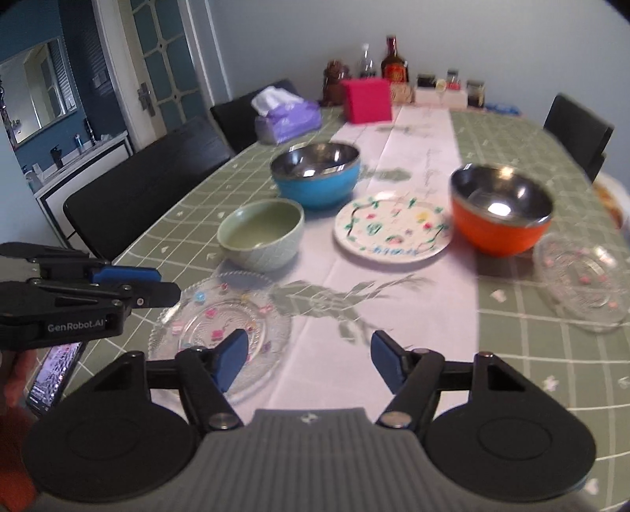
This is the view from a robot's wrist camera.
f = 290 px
### Do you have the worktop in sight? Answer yes or no.
Yes.

